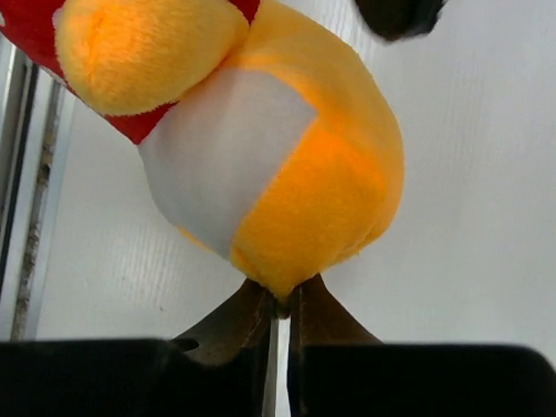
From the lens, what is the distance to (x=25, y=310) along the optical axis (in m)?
0.301

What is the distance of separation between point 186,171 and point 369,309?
9.02 inches

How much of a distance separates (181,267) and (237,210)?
213 mm

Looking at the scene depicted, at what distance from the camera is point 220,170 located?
96 millimetres

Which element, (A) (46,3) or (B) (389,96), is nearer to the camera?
(A) (46,3)

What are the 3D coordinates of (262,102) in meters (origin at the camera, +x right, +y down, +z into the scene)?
(-0.003, -0.023, 0.095)

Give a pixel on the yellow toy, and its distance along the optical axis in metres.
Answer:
[313,168], 0.092 metres

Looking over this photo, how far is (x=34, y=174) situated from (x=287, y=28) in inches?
9.94

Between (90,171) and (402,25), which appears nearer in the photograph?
(402,25)

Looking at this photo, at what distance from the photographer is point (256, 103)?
0.095 meters

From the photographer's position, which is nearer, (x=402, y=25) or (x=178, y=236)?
(x=402, y=25)

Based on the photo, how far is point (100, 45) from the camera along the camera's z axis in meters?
0.074

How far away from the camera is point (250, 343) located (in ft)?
0.243

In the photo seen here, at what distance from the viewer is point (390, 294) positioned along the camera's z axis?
299mm

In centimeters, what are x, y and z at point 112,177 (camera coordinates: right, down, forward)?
(-11.0, -2.1, 29.6)

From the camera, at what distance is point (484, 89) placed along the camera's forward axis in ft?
0.972

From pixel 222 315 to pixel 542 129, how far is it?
29.7 cm

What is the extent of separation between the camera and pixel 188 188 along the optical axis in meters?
0.102
